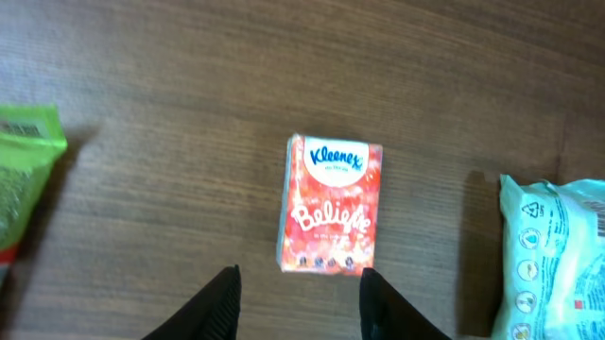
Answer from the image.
To retreat from the barcode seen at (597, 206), should a gripper at the image's centre head right or left in the picture? left
If this camera image were flipped horizontally twice, which side of the barcode would the orange barcoded packet seen at (326, 240) be on: right or left? left
Suppose someone pokes the pale green wipes pack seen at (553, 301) so it slides right in the picture; does it go toward the centre or away from the centre of the frame? away from the centre
If the pale green wipes pack were spun around to face directly away from the orange barcoded packet seen at (326, 240), which side of the picture would it be facing, left or right? right
In a coordinate system for this image where y increases upward, would the green packet seen at (32, 137) get a lower y value than the orange barcoded packet seen at (326, 240)? no
Suppose the image were accidentally flipped top-to-bottom. On which side of centre would the green packet seen at (32, 137) then be, left or right? left
